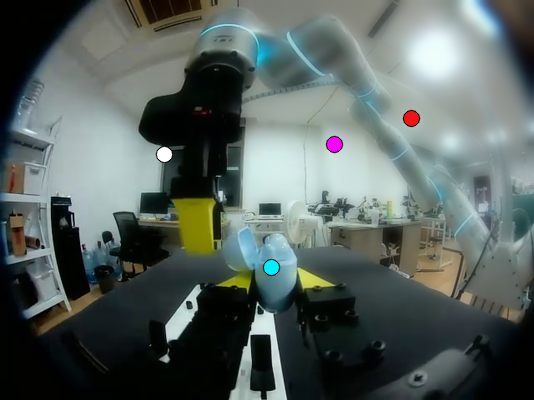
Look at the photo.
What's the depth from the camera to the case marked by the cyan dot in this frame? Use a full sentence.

The case marked by the cyan dot appears at a camera distance of 0.3 ft.

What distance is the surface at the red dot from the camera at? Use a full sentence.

Relative to the camera, the surface at the red dot sits at a depth of 6.6 ft.

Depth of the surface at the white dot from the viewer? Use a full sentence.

Seen from the camera, the surface at the white dot lies at a depth of 9.2 ft.

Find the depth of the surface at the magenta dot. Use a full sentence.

Measured from the camera, the surface at the magenta dot is 8.8 ft away.

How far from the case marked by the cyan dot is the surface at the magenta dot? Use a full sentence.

The distance from the surface at the magenta dot to the case marked by the cyan dot is 9.7 ft.

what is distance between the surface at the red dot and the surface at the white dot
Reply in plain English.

Straight-line distance, the surface at the red dot to the surface at the white dot: 14.7 ft.

